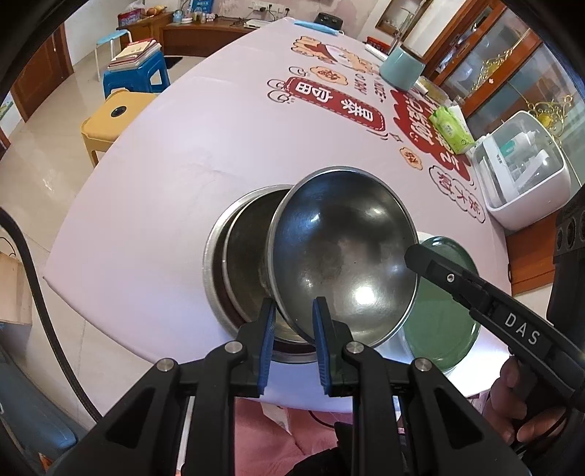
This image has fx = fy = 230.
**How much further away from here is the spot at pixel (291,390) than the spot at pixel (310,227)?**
Around 5 centimeters deeper.

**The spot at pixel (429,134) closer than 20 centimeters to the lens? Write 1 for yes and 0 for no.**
0

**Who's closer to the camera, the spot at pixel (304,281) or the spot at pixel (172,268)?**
That would be the spot at pixel (304,281).

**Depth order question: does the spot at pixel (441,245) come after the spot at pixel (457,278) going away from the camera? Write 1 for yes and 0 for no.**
1

